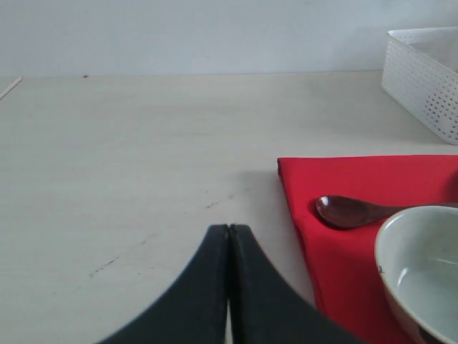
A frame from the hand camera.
Between saying the bowl at 417,240 is on the photo's right and saying it is on the photo's left, which is accurate, the second or the first? the first
Would the test x < width / 2 evaluate to true for the bowl at 417,240? no
